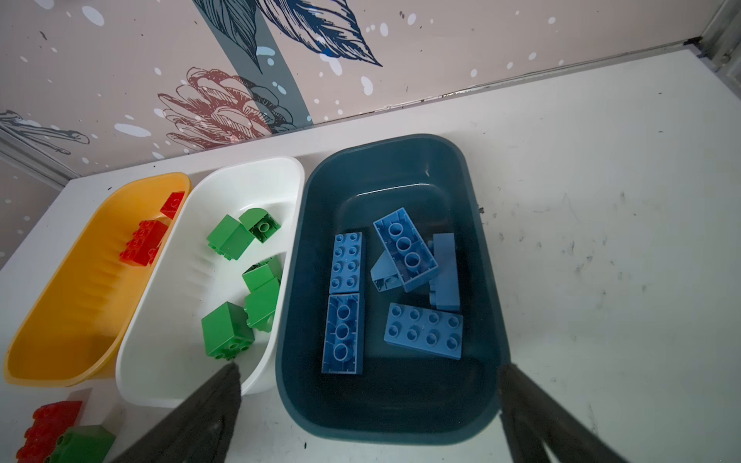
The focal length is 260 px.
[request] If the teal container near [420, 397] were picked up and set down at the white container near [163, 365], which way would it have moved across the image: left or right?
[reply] left
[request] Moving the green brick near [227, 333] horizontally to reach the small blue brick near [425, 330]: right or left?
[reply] right
